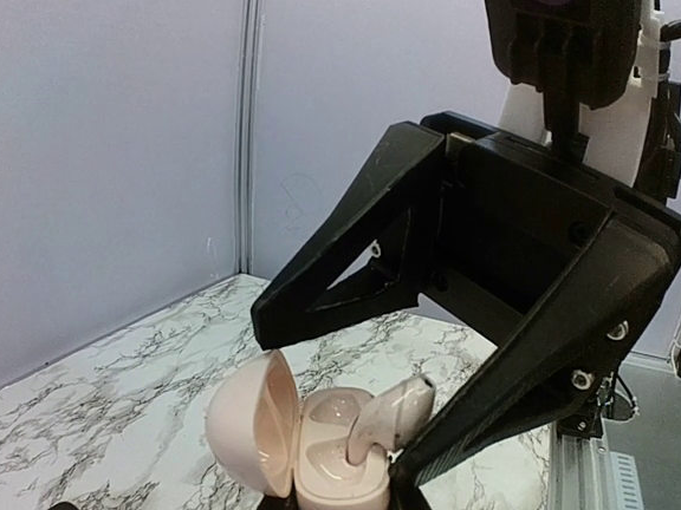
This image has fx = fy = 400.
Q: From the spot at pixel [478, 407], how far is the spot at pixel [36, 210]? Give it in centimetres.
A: Straight line: 65.4 cm.
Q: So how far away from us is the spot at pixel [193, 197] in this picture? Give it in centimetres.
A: Somewhere near 80.7 cm.
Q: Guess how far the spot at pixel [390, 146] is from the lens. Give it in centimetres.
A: 12.0 cm.
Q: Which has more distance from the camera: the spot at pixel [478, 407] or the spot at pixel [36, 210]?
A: The spot at pixel [36, 210], by depth.
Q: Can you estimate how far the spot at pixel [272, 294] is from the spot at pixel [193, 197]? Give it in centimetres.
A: Around 78.1 cm.
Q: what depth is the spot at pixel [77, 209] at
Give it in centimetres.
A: The camera is 55.9 cm from the spot at pixel [77, 209].
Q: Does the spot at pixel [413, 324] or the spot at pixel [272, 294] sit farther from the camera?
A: The spot at pixel [413, 324], it's more distant.
